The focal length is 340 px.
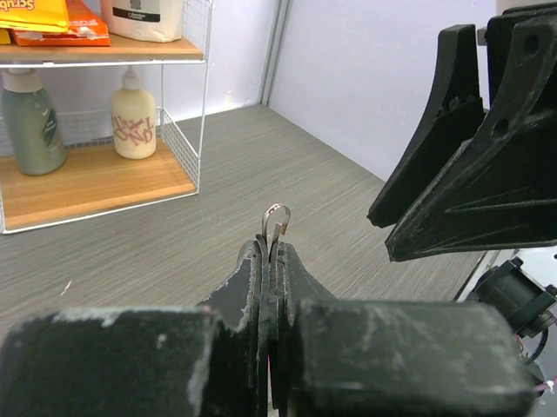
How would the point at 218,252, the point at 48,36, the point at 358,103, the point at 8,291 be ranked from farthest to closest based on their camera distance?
the point at 358,103 → the point at 218,252 → the point at 8,291 → the point at 48,36

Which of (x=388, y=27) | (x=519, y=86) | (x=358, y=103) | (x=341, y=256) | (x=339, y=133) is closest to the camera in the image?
(x=519, y=86)

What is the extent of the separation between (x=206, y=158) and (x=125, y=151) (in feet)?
0.531

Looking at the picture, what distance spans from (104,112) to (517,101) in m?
0.711

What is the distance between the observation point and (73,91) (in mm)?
621

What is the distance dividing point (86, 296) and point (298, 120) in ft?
2.361

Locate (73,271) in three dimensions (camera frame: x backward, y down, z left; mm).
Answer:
(-462, 83, 280)

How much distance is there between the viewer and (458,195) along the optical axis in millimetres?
163

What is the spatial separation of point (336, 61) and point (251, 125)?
10.33 inches

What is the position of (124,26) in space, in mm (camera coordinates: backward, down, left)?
(-459, -250, 210)

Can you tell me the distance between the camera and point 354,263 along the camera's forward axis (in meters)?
0.588

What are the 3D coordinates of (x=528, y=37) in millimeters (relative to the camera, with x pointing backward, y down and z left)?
(-129, -66, -95)

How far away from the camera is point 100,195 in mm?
564

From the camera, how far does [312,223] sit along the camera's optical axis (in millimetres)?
643

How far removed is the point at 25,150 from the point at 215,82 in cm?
47.7

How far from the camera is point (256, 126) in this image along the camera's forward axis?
0.894m

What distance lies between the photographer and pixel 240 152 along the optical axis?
2.557 feet

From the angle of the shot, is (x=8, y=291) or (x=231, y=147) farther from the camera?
(x=231, y=147)

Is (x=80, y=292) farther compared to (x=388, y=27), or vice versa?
(x=388, y=27)

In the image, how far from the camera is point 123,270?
0.479 m

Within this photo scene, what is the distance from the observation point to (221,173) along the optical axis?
0.702m

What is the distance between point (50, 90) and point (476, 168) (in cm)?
68.5

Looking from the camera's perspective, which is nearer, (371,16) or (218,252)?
(218,252)
